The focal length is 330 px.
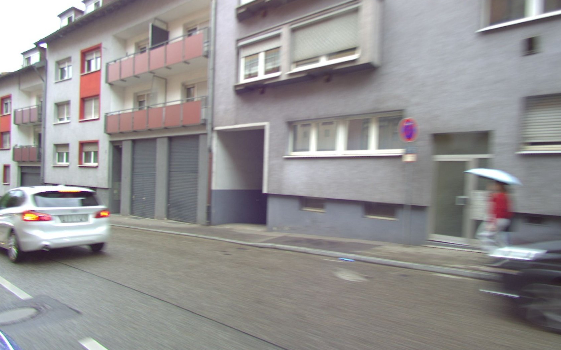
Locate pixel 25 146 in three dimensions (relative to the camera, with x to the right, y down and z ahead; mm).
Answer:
(-20272, -2214, 26252)

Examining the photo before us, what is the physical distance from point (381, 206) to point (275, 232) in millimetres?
3780

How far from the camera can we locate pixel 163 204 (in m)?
15.7

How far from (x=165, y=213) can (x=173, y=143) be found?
3203 millimetres

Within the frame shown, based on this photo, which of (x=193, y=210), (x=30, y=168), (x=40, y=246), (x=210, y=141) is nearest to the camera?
(x=40, y=246)

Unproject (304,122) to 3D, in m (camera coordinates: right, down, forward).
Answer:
(0.80, -1.68, 11.14)

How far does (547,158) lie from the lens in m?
6.90

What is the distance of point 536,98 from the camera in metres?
7.25

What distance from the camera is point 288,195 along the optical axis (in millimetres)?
11281

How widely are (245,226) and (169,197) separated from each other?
4.61 metres

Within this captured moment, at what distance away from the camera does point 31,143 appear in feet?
86.8

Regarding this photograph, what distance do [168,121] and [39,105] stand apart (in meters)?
18.0

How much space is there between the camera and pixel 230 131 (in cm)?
1415

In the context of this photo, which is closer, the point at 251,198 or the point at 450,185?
the point at 450,185

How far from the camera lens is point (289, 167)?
1112 centimetres

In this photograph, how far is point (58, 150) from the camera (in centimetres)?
2266

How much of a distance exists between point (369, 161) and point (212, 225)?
23.2ft

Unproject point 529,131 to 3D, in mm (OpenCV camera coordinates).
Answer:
(5363, -899, 7293)

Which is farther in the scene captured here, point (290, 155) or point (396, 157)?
point (290, 155)

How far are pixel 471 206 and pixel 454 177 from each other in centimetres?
75

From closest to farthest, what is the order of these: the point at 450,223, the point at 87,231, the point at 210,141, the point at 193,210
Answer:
the point at 87,231 → the point at 450,223 → the point at 210,141 → the point at 193,210

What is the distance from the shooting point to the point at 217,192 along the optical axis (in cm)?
1368

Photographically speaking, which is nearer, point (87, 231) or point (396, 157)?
point (87, 231)
